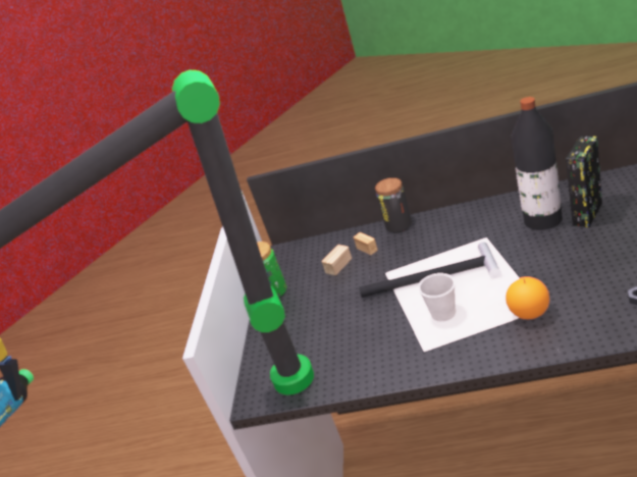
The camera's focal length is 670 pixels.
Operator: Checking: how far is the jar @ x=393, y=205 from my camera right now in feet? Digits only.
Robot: 5.5
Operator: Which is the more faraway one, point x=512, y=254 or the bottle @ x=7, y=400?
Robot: point x=512, y=254
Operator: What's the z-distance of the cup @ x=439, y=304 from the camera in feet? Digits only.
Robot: 4.5
